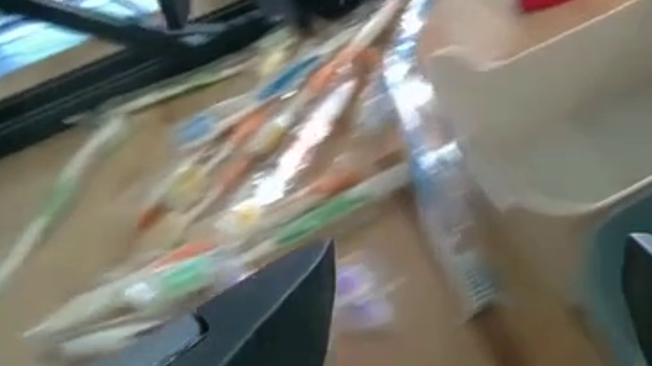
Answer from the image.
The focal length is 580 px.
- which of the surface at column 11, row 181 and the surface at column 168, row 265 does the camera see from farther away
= surface at column 11, row 181
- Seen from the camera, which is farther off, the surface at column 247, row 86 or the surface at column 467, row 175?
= surface at column 247, row 86
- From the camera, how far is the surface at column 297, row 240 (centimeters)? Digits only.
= 33.8
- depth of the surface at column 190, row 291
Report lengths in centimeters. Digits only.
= 31.8
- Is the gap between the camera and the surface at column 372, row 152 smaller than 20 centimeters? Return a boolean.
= False
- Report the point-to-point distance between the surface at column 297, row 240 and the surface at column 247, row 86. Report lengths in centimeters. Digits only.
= 18.3
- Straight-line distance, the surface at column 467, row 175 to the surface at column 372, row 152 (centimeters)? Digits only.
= 7.5
